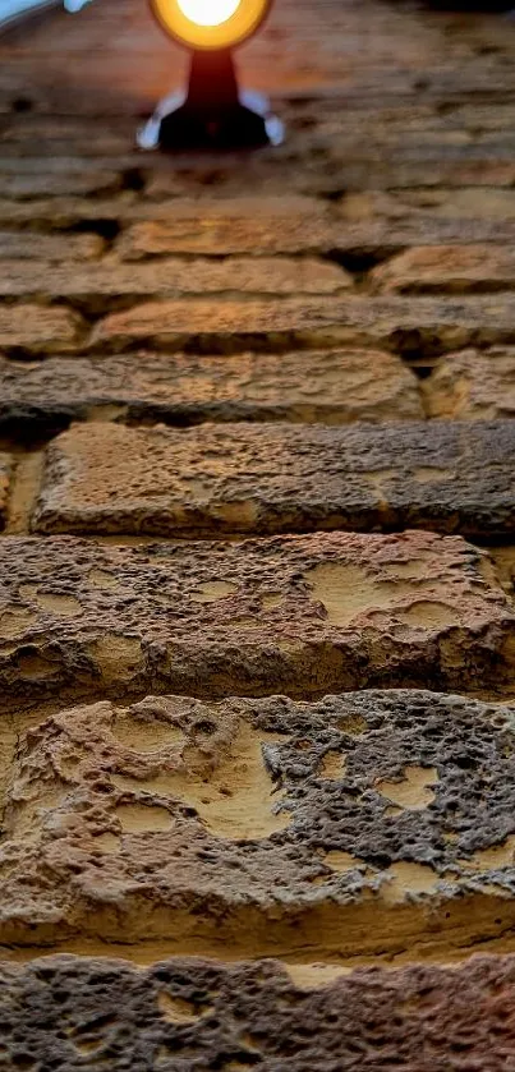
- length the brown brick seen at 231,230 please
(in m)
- 0.2 m
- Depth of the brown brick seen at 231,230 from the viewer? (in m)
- 1.7 m
